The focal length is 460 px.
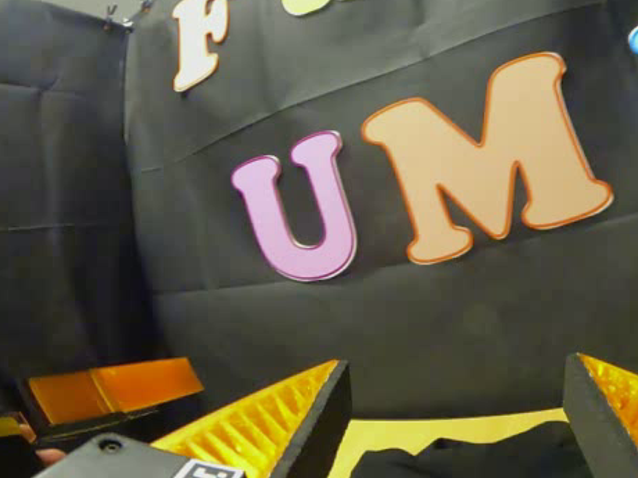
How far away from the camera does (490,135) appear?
2.108 ft

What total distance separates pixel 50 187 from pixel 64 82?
26.2cm

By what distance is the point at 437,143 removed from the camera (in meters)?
0.691

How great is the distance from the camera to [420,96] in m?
0.699

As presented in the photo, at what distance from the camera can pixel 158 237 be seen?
112.1cm

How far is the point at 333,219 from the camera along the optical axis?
0.826 meters

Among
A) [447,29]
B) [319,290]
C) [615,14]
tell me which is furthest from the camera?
[319,290]

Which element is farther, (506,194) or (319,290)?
(319,290)

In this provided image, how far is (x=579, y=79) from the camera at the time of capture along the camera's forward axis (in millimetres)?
559

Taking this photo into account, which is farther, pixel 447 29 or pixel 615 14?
pixel 447 29

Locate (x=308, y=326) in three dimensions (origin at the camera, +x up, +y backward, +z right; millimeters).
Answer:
(-196, -902, -26)

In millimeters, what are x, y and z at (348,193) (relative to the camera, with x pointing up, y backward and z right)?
(92, -800, 52)

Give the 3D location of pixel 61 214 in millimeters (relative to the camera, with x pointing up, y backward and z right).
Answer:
(45, -898, -582)

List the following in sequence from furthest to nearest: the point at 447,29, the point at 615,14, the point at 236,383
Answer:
1. the point at 236,383
2. the point at 447,29
3. the point at 615,14

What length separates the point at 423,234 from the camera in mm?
731

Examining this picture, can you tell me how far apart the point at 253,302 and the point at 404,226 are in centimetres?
41.0

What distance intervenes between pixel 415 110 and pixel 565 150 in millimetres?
253

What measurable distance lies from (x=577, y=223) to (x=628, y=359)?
265 mm

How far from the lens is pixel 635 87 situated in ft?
1.678

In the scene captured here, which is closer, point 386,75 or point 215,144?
point 386,75

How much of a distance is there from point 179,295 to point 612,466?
1143 millimetres

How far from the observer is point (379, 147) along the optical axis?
0.754 m

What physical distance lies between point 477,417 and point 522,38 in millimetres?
741
